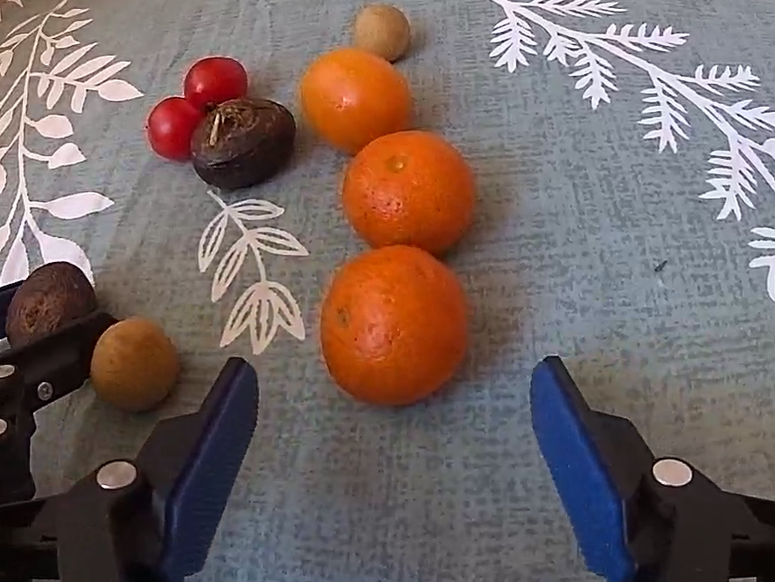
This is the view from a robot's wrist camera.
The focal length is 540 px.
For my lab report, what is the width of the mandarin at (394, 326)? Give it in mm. About 36 mm.
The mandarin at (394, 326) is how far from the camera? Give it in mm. The mandarin at (394, 326) sits about 118 mm away.
